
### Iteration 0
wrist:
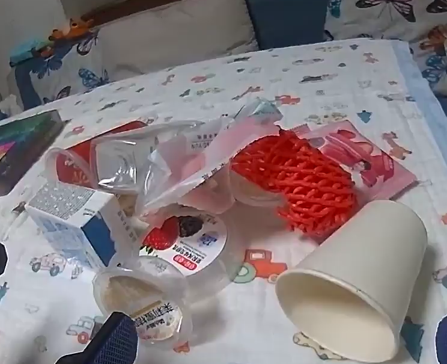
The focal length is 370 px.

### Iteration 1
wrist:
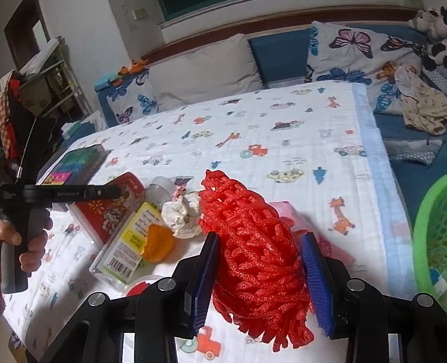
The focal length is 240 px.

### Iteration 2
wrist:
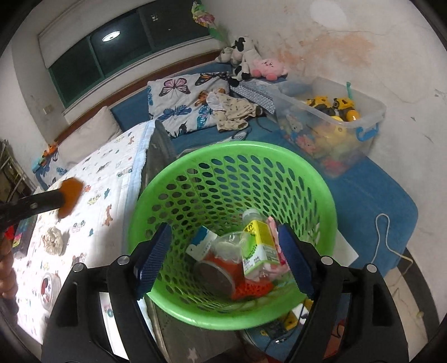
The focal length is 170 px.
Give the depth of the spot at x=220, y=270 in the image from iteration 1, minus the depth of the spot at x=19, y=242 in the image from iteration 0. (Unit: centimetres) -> -27.9 cm
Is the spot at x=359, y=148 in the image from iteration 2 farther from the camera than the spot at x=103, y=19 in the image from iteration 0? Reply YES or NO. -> NO
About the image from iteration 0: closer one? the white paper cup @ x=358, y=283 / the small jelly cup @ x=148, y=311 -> the white paper cup
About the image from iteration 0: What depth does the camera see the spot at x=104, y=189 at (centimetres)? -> around 30.6 cm
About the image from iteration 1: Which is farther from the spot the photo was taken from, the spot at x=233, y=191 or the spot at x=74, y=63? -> the spot at x=74, y=63
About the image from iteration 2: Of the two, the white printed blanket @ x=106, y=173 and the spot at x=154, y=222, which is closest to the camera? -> the spot at x=154, y=222
